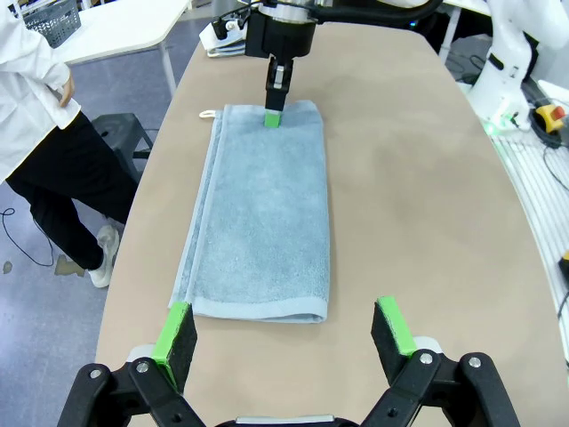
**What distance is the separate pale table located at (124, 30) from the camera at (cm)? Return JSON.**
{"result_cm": 81.5}

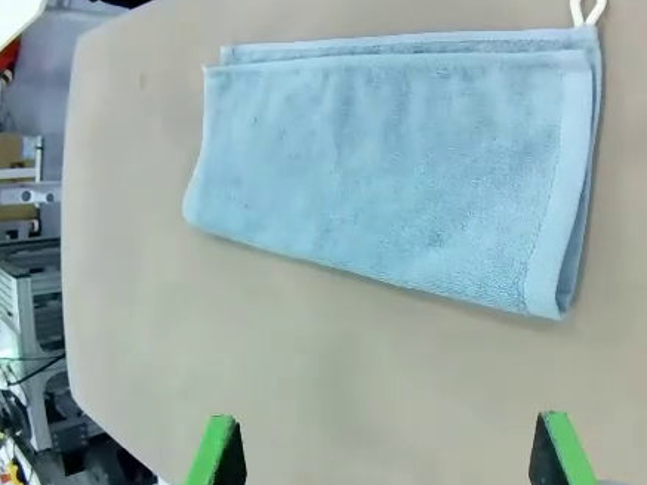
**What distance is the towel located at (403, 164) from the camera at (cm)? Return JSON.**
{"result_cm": 36.3}

